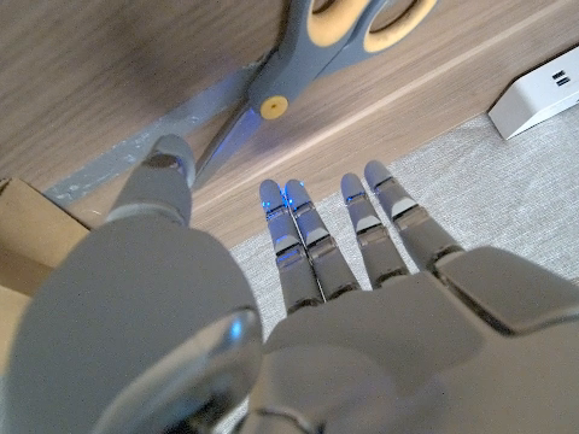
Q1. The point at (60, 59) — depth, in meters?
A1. 0.109

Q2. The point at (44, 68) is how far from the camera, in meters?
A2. 0.110

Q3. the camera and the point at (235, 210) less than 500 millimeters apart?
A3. yes

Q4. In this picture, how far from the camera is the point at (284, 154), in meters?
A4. 0.237

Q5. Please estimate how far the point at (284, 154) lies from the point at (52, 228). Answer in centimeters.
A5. 16.3

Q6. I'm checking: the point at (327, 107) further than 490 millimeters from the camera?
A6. no

